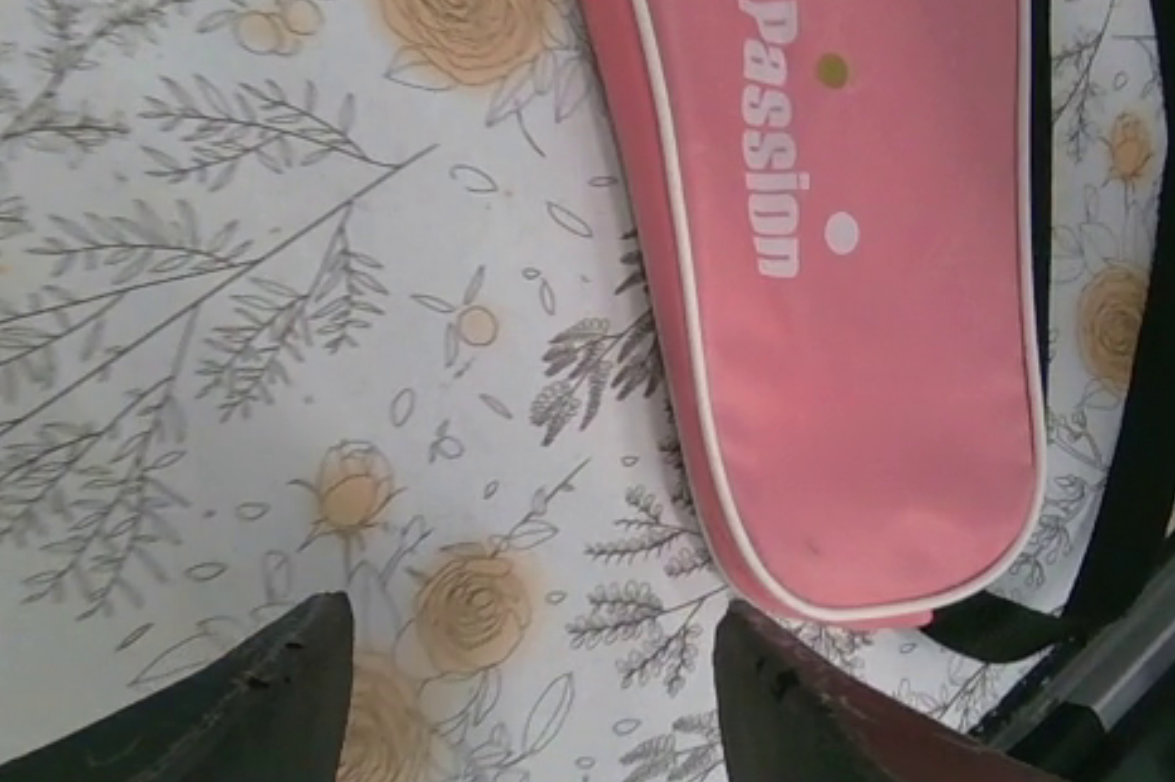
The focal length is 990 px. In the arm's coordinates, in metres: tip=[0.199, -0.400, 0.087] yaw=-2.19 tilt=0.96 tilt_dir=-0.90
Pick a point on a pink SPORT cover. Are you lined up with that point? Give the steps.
Pink SPORT cover: pixel (808, 44)
Spot straight below the gripper: (405, 595)
Gap right in the picture ≈ 0.093 m
Gap up in the picture ≈ 0.134 m
Picture right, in the arm's axes = (cos(yaw), sin(yaw)) = (cos(-2.19), sin(-2.19)) = (-0.580, -0.814)
Picture up, in the arm's axes = (-sin(yaw), cos(yaw)) = (0.814, -0.580)
Move = gap right × picture right + gap up × picture up = 0.093 × (-0.580, -0.814) + 0.134 × (0.814, -0.580) = (0.055, -0.153) m
New position = tip + move = (0.199, -0.400) + (0.055, -0.153) = (0.254, -0.553) m
Distance to move = √(0.055² + (-0.153)²) = 0.163 m
Lined up (within 0.02 m)? 0.163 ≥ 0.02, so no
